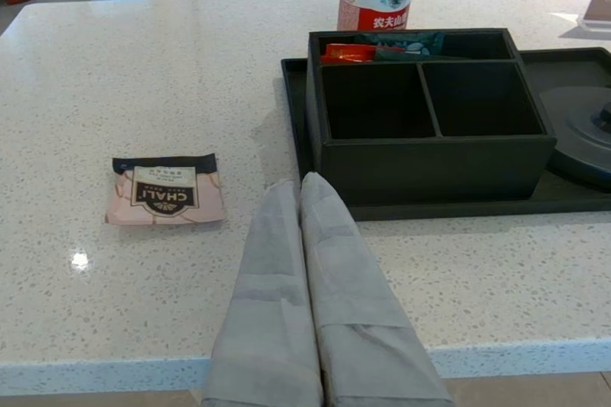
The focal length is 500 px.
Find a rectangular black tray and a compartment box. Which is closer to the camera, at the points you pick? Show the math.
Rectangular black tray: pixel (580, 66), depth ≈ 53.7 cm
Compartment box: pixel (428, 130), depth ≈ 35.9 cm
Comparison: 35.9 < 53.7
Answer: compartment box
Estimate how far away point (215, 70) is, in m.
0.560
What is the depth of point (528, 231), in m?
0.369
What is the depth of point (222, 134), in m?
0.467
